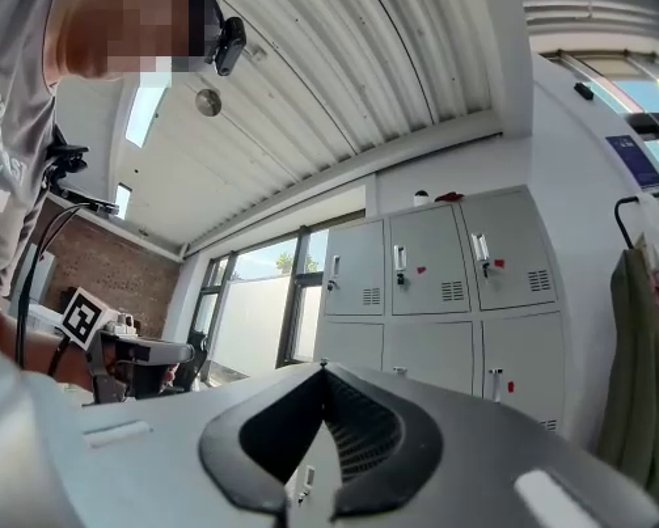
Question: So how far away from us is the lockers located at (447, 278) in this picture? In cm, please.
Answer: Around 63 cm.

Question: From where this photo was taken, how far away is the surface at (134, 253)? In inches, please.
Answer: 135 in, roughly.

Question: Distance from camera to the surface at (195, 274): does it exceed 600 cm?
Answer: no

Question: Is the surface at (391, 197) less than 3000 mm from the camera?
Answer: yes

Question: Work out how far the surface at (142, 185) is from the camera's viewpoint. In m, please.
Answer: Roughly 2.18 m.

